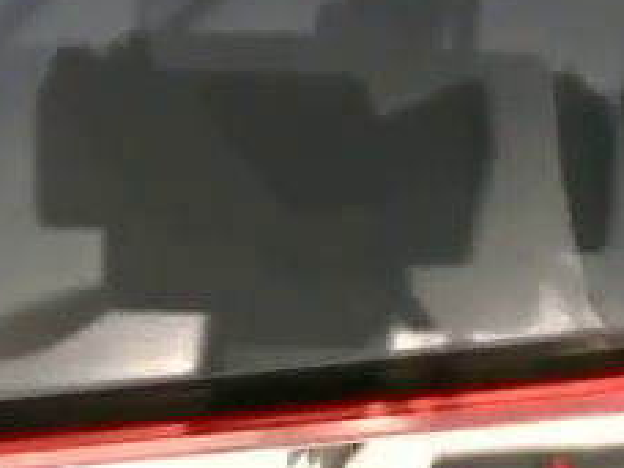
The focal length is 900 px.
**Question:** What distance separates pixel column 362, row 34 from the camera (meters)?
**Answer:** 0.180

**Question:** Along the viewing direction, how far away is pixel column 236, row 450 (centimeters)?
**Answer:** 19.5

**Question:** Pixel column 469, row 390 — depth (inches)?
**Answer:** 7.6

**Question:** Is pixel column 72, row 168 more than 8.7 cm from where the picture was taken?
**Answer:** yes

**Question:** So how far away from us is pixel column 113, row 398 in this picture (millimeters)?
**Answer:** 193

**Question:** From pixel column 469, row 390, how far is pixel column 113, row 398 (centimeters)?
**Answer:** 7.7

